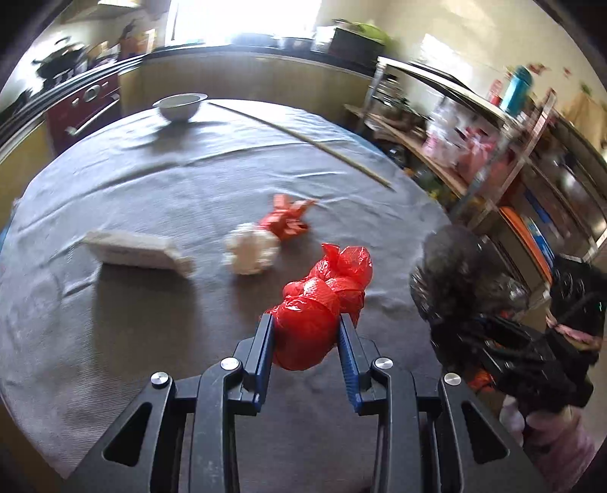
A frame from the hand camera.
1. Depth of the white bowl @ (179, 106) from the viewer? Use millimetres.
356 mm.
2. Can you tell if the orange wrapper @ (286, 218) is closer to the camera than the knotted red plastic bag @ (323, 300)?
No.
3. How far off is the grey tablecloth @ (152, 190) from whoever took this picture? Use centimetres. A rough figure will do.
26 cm.
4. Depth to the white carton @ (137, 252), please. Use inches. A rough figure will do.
6 in.
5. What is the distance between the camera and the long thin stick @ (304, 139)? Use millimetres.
444 mm.
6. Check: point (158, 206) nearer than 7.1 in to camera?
No.
